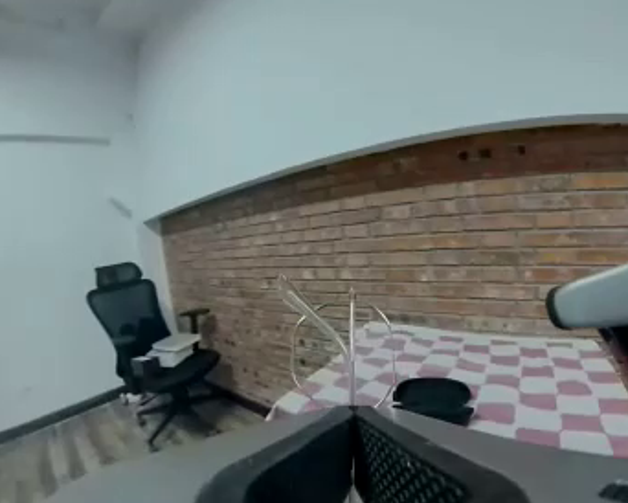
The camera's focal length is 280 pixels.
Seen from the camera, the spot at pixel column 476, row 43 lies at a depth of 65 cm.
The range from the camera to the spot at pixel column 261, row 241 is 148 cm.
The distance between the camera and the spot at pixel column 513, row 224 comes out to 76 cm.
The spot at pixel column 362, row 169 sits 108 cm from the camera.
